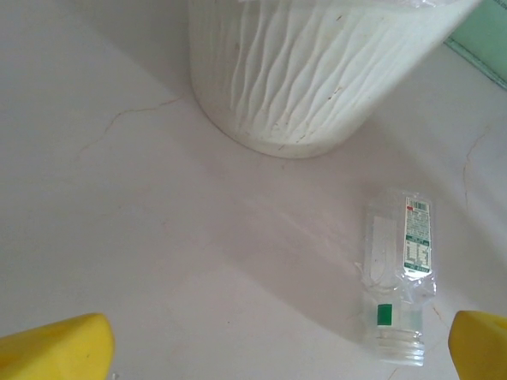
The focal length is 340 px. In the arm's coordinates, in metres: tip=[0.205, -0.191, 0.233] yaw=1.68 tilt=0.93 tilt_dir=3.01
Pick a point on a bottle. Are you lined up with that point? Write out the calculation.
Bottle: at (398, 270)
Going straight down, the gripper lands at: (205, 353)
Offset right in the image ≈ 0.160 m
Offset up in the image ≈ 0.066 m
Image right, in the arm's axes = (cos(yaw), sin(yaw)) = (cos(1.68), sin(1.68)) = (-0.109, 0.994)
Image up, in the arm's axes = (-sin(yaw), cos(yaw)) = (-0.994, -0.109)
Move = offset right × image right + offset up × image up = 0.160 × (-0.109, 0.994) + 0.066 × (-0.994, -0.109) = (-0.083, 0.152) m
Target = tip + move = (0.205, -0.191) + (-0.083, 0.152) = (0.122, -0.039) m
Length of the move = √((-0.083)² + 0.152²) = 0.173 m
Lined up (within 0.02 m)? 0.173 ≥ 0.02, so no
